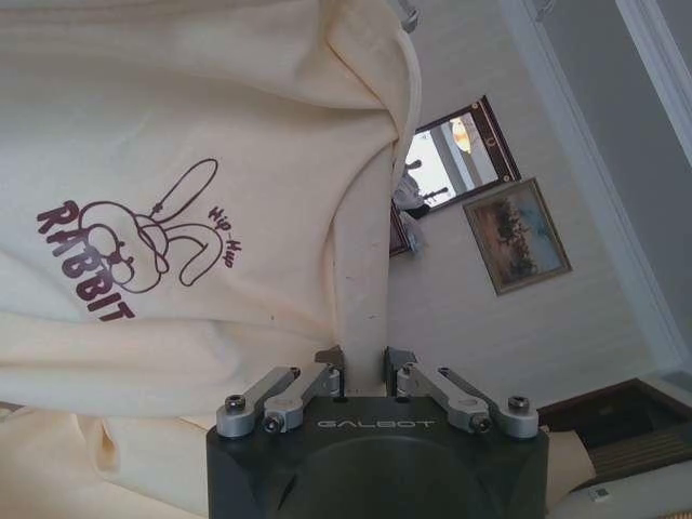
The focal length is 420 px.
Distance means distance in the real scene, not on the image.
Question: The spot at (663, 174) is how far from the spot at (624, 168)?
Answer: 16.4 in

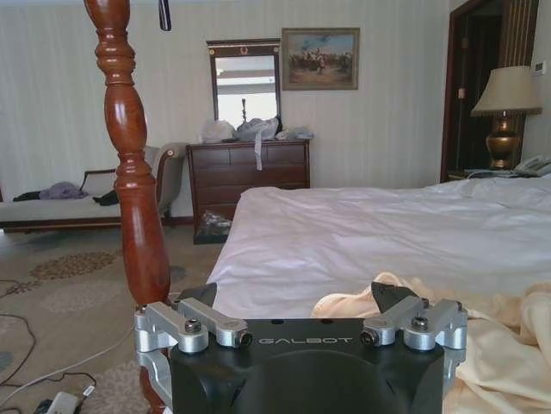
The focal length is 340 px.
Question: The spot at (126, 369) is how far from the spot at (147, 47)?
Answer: 126.4 in

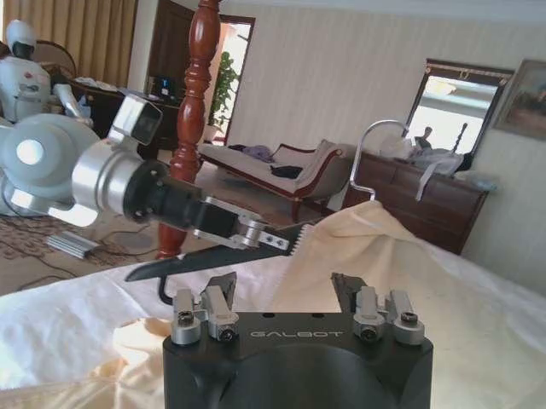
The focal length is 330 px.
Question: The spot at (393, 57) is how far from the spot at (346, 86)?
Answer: 22.4 in

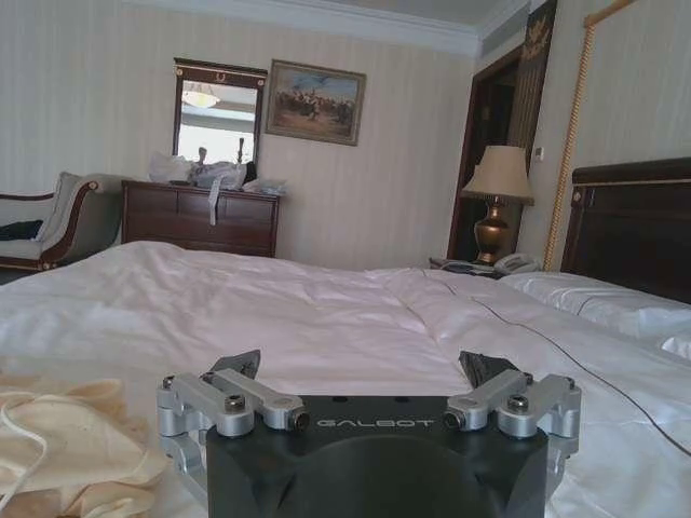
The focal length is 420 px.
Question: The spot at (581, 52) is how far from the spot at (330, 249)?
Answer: 92.8 in

